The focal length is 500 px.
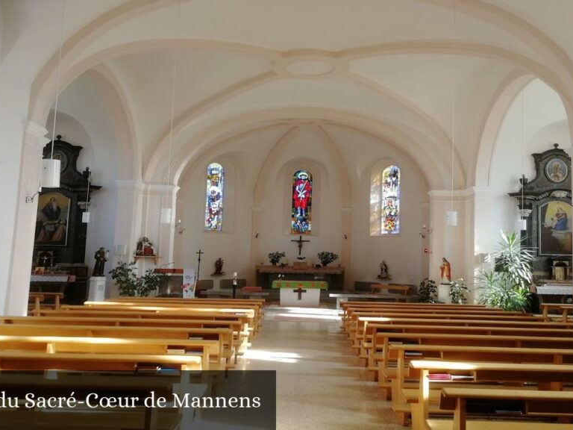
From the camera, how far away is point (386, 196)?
19.5 m

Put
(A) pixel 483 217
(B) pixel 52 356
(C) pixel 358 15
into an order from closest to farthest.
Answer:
1. (B) pixel 52 356
2. (C) pixel 358 15
3. (A) pixel 483 217

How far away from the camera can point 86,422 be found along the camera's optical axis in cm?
319

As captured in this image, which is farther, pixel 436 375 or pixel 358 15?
pixel 358 15

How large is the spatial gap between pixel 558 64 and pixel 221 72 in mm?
7414

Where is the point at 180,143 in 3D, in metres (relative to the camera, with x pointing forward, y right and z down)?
(15.09, -3.15, -2.13)

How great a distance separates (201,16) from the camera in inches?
362

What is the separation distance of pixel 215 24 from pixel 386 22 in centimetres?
319

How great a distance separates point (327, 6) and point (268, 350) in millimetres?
6089

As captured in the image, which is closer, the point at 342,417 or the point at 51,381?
the point at 51,381

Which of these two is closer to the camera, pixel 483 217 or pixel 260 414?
pixel 260 414

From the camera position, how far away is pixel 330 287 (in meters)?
19.0

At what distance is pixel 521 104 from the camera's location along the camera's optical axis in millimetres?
13102

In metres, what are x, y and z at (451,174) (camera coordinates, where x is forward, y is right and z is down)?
(14.83, 4.90, -1.21)

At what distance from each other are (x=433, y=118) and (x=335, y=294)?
6475 mm

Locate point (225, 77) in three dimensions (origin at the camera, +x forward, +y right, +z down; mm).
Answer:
(12443, -1496, -3397)

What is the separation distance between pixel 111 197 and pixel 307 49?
7.84 m

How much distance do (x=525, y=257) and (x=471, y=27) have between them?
20.2ft

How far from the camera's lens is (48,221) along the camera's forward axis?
15127 millimetres

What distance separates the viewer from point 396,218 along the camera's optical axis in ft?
63.0

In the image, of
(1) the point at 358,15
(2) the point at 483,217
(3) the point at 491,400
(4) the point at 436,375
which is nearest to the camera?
(3) the point at 491,400

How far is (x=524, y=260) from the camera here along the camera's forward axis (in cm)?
1254

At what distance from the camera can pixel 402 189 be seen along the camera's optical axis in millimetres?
19012
